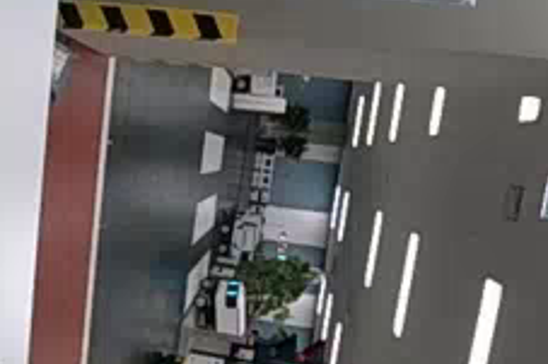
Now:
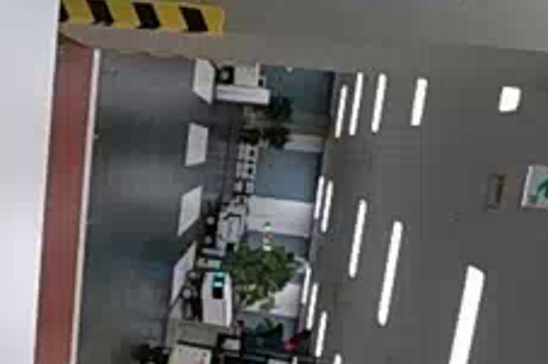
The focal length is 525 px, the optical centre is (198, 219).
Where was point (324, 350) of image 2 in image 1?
[339, 362]
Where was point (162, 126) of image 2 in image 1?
[178, 134]
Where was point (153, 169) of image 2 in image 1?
[167, 177]
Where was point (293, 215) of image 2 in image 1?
[309, 225]
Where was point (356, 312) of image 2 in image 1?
[371, 323]
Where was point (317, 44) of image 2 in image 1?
[331, 52]
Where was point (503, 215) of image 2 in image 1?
[522, 227]
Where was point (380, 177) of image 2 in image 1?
[397, 188]
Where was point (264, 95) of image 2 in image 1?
[281, 104]
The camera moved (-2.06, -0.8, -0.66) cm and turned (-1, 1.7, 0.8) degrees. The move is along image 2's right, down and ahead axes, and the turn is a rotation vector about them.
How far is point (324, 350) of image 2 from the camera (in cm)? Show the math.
In image 1: (339, 362)
Lens distortion: small
Without the rotation = (339, 362) rotated by (1, -1.7, -0.8) degrees = (324, 349)
Disparity in y = 349 - 350 = -1 px, too small to triangulate
Depth by eye: about 1037.2 cm
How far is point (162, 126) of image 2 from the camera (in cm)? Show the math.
In image 1: (178, 134)
Lens distortion: small
Without the rotation = (178, 134) rotated by (1, -1.7, -0.8) degrees = (161, 125)
Disparity in x = 161 - 162 = -1 px, too small to triangulate
Depth by eye: about 516.0 cm
